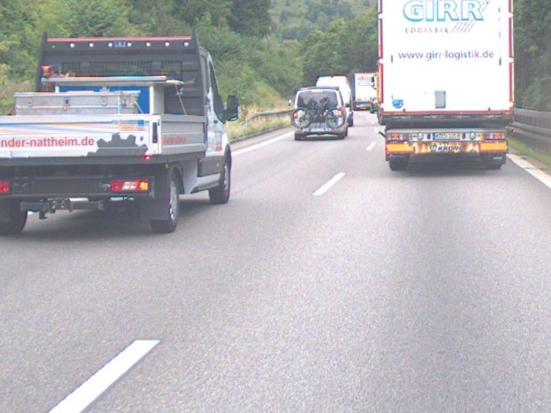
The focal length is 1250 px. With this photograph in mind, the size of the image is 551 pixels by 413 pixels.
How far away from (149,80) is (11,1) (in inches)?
2728

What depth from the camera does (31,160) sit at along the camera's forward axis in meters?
12.5

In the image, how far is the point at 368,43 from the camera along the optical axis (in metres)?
22.7

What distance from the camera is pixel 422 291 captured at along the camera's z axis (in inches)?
395

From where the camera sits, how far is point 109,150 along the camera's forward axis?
40.8ft

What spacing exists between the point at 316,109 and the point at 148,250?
32851 mm

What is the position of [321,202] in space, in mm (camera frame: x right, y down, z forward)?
(692, -56, 18943)

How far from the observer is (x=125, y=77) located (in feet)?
50.2

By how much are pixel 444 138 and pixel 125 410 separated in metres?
17.2

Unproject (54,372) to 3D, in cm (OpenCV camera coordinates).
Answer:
(-122, 88, 740)

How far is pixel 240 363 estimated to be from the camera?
7553 mm

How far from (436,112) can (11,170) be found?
457 inches

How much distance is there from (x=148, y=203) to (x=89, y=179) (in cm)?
62

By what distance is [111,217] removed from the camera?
42.0ft

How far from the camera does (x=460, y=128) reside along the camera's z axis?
2634cm

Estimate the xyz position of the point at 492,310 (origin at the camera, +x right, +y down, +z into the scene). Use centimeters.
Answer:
(157, 73, 906)

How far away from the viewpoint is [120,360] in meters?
7.56
